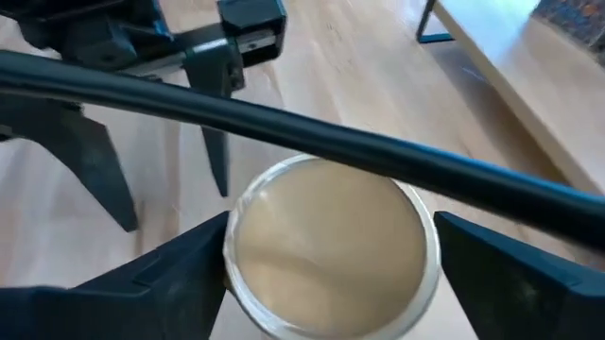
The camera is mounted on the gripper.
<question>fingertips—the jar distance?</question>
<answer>Roughly 0.7in.</answer>
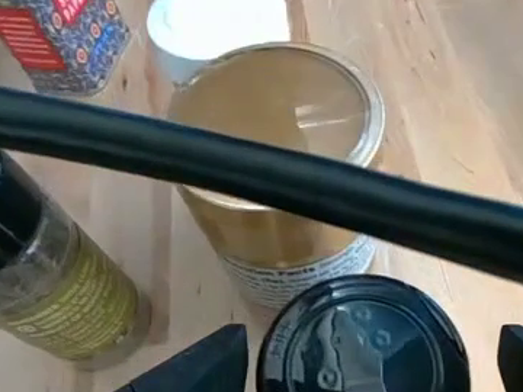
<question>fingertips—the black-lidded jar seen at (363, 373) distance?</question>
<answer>Roughly 0.6in.</answer>
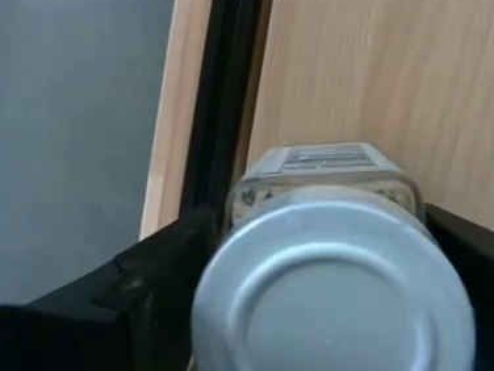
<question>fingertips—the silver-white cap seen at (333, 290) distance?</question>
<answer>Roughly 1.7in.</answer>
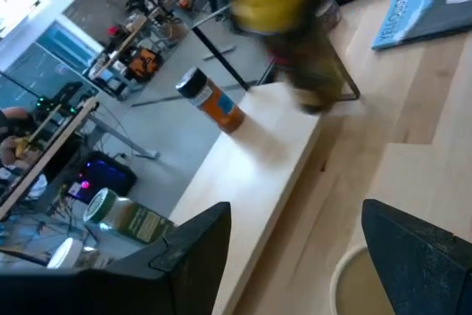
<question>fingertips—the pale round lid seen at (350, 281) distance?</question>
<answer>Roughly 2.8in.</answer>
